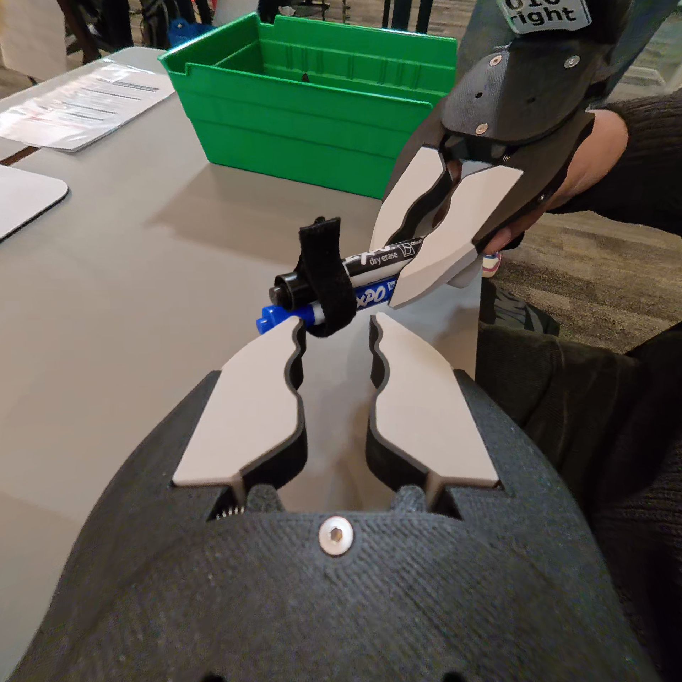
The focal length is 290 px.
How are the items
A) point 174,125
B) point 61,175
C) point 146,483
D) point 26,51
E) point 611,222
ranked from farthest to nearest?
1. point 26,51
2. point 611,222
3. point 174,125
4. point 61,175
5. point 146,483

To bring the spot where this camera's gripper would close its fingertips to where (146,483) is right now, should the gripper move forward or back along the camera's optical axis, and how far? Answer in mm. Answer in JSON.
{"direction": "back", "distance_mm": 83}

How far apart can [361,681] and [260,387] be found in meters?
0.06

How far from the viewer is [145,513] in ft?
0.19

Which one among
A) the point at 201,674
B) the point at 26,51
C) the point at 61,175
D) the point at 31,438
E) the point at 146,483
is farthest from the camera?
the point at 26,51

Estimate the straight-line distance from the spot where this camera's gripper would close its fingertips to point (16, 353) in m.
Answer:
0.26

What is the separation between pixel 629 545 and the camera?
0.18m

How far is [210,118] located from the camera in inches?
12.70

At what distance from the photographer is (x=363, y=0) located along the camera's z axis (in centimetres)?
400.7

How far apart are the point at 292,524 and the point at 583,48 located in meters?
0.23

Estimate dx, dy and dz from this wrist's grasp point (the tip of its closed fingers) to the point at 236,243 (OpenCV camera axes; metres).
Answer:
(-0.107, -0.093, 0.153)

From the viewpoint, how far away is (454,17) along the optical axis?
11.605 ft

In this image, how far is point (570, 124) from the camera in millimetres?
135

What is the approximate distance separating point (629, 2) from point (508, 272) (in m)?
1.33

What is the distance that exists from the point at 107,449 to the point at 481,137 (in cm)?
29.4

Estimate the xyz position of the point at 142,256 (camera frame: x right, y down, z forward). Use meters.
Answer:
(-0.196, -0.084, 0.283)

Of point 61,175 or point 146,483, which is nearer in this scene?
point 146,483

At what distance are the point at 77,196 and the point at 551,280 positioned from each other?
5.113 ft

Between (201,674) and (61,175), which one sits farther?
(61,175)

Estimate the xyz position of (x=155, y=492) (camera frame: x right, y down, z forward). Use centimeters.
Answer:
(-3.9, 3.2, 6.0)

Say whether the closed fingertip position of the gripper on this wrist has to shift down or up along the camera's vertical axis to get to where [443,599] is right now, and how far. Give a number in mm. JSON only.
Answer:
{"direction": "down", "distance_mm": 48}

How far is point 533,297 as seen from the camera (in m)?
1.21

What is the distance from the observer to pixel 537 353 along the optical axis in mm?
311

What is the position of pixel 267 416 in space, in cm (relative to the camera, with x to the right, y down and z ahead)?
(-2.0, 2.0, 7.8)

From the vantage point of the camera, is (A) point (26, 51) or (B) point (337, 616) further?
(A) point (26, 51)

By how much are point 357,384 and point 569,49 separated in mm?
215

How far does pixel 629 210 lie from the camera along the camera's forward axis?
229 millimetres
